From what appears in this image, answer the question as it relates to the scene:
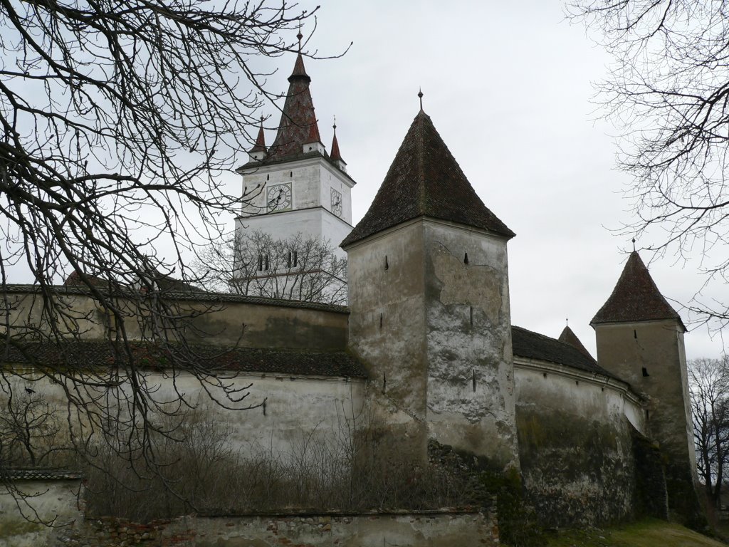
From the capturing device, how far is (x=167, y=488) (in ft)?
22.3

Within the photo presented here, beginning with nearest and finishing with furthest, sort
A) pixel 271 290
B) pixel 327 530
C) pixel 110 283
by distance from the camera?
pixel 110 283
pixel 327 530
pixel 271 290

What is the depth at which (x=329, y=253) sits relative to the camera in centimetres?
4584

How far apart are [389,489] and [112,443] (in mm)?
5418

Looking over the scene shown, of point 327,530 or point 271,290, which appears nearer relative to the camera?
point 327,530

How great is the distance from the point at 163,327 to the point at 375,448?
1128 centimetres

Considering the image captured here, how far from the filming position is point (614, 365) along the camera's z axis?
29438mm

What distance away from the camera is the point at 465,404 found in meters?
16.6

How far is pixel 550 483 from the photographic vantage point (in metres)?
19.2

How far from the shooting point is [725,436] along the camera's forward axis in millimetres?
46031

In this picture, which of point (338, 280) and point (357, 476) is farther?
point (338, 280)

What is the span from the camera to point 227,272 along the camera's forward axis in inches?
255

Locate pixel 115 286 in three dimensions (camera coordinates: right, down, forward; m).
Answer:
(-2.14, 0.11, 6.50)

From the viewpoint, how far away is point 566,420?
20.7 meters

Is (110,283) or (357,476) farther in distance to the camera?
(357,476)

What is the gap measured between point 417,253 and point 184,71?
35.3ft

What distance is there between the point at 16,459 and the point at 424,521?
23.9 ft

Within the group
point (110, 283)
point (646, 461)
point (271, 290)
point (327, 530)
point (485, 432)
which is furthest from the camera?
point (271, 290)

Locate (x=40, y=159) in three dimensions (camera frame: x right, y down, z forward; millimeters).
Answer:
(-2716, -951, 6340)

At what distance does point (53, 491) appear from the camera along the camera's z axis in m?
11.7

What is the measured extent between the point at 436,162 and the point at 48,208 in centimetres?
1408

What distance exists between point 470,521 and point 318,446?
399cm

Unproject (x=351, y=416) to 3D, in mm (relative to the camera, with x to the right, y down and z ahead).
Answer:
(-305, 3302, 17516)
